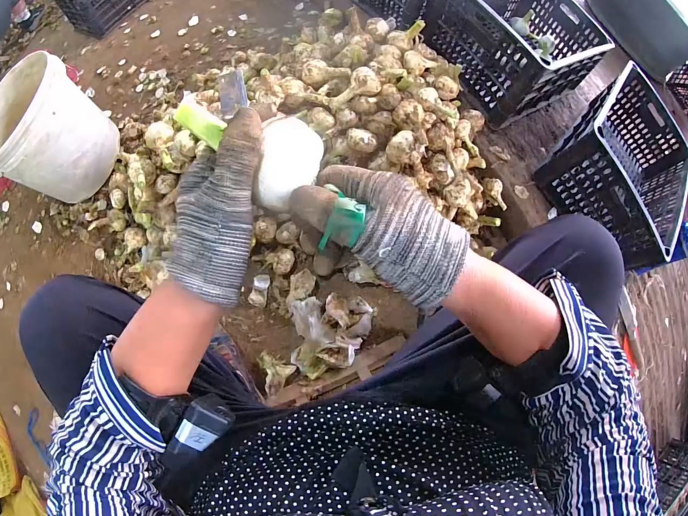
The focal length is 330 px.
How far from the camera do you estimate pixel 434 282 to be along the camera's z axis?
193 mm

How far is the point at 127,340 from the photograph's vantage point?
0.596ft

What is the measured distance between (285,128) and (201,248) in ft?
0.32

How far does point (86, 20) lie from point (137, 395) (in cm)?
129.2

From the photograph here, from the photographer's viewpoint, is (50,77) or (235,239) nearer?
(235,239)

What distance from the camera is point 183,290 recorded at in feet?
0.63

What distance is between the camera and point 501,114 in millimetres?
573

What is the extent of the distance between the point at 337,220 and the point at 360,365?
46.7 cm

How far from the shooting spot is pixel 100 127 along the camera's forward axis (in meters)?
0.57

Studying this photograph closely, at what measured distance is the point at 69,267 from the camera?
0.60 m

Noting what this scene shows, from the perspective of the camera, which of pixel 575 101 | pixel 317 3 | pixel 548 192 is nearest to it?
pixel 548 192

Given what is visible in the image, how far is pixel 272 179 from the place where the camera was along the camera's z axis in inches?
8.15

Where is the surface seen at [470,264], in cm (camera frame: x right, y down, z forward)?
(8.3, 0.5, 20.4)

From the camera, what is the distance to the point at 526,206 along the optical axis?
0.61 meters

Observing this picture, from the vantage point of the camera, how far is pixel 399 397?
12.00 inches

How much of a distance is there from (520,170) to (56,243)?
1.14 metres

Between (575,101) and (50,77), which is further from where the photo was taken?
(575,101)

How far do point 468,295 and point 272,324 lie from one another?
1.683 feet

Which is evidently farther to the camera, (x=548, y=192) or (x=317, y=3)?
(x=317, y=3)

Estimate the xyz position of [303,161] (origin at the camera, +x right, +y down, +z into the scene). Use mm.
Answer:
(-27, -66, 216)

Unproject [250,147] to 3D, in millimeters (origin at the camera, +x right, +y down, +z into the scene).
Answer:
(-57, -68, 188)

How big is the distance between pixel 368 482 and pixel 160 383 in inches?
6.78

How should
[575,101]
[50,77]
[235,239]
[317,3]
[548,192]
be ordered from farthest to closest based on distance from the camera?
[317,3]
[575,101]
[548,192]
[50,77]
[235,239]
